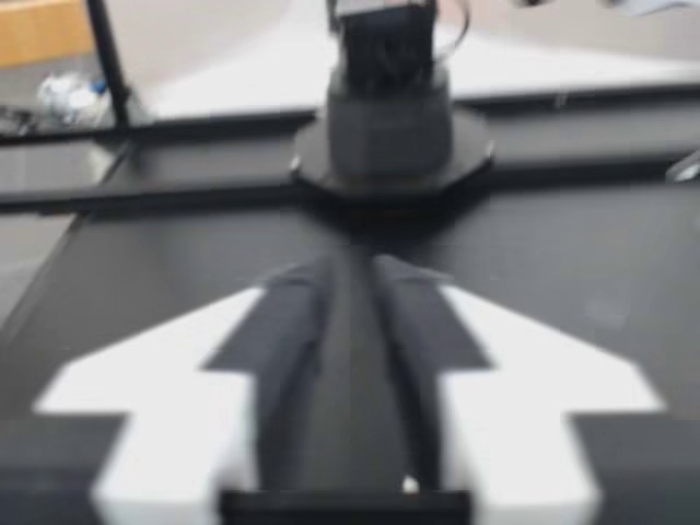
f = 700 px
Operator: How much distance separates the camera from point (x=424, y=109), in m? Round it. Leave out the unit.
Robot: 0.66
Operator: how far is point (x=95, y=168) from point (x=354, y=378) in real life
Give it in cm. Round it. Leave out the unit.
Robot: 49
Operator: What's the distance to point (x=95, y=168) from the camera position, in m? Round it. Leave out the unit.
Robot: 0.81
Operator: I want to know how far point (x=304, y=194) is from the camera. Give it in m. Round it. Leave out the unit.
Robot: 0.71
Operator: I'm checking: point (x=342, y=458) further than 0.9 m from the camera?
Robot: No
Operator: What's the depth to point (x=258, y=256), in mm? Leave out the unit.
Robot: 618
